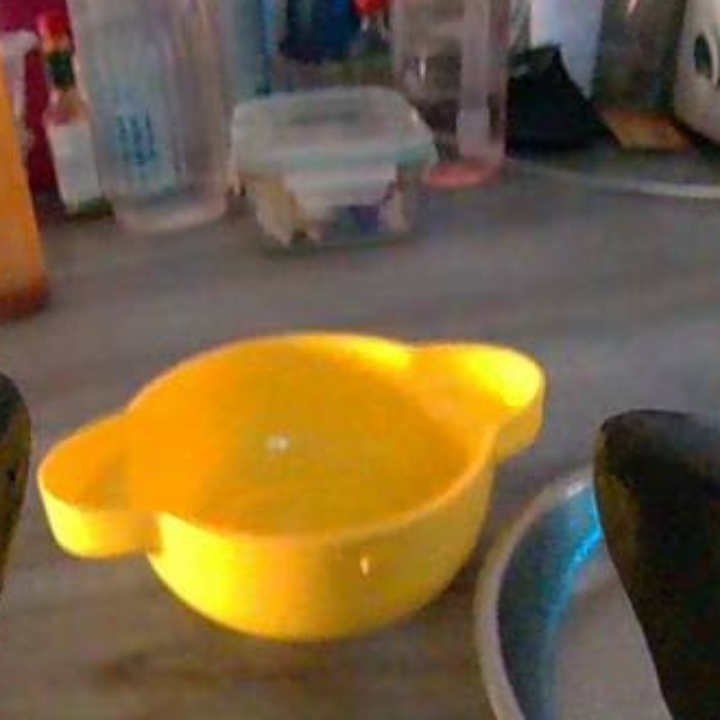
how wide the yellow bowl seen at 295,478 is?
About 11.1 centimetres.
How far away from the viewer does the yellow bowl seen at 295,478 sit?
The yellow bowl seen at 295,478 sits about 28.0 centimetres away.
